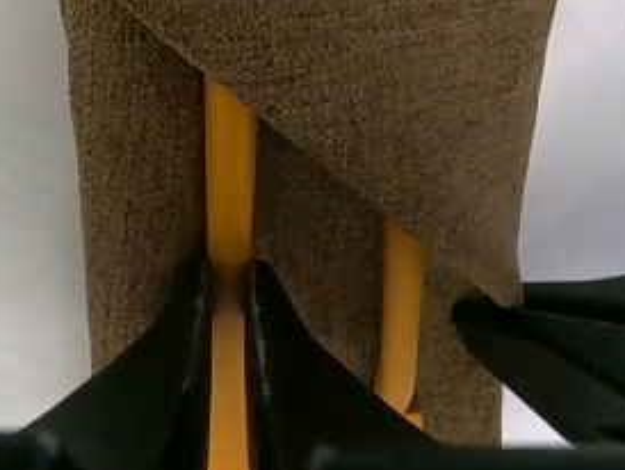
| distance from camera to the spot at (44, 17) | 125 mm |
| camera range to the spot at (557, 293) | 178 mm |
| nearest pick (the spot at (238, 17), the spot at (578, 101)) | The spot at (238, 17) |
